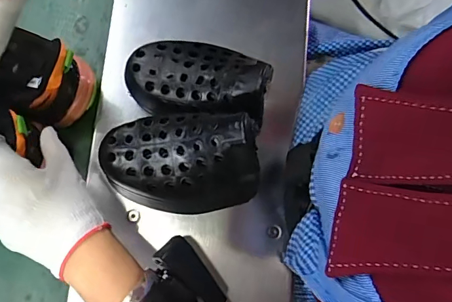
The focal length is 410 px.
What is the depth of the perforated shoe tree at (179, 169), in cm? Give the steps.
Edge pixels: (100, 167), (258, 158)
Actual span ≈ 15.0 cm
Span in the image = √((258 − 100)² + (167 − 158)²) = 158 px
Depth = focal length × actual span ÷ span in the image = 410 × 15.0 ÷ 158 = 38.9 cm
